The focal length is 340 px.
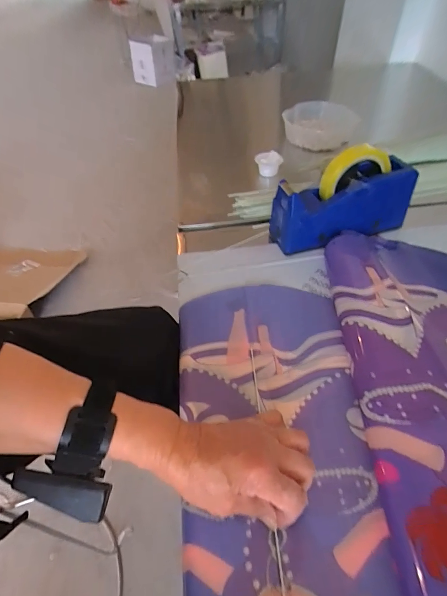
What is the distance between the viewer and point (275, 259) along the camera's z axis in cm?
51.8

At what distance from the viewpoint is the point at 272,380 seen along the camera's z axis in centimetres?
38.0

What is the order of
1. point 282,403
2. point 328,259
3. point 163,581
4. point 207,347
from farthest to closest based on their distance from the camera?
point 163,581
point 328,259
point 207,347
point 282,403

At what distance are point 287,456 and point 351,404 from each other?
113mm

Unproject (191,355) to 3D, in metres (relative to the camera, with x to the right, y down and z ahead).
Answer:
(-0.038, 0.068, 0.406)

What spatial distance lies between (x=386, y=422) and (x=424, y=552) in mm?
97

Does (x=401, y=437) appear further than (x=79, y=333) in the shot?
No

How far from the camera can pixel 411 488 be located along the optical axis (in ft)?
0.924

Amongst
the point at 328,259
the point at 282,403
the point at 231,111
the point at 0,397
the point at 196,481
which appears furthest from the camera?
the point at 231,111

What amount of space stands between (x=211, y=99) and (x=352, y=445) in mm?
1202

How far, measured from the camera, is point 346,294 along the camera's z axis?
0.423m

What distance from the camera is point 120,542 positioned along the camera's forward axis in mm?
662

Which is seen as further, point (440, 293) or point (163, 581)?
point (163, 581)

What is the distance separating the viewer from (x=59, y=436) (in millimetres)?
254

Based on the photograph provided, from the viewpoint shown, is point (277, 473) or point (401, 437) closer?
point (277, 473)

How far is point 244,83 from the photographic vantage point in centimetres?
112.0

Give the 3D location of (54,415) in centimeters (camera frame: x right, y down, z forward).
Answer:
(-12.3, 8.6, 25.1)

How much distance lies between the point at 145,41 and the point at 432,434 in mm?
2773

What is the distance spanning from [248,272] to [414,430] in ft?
0.943

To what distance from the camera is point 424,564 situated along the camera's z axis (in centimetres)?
25.2

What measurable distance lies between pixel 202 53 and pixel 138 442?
7.999 ft

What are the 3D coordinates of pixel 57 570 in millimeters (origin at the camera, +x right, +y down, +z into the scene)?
(-312, 514, 646)

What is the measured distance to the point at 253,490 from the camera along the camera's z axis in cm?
26.1
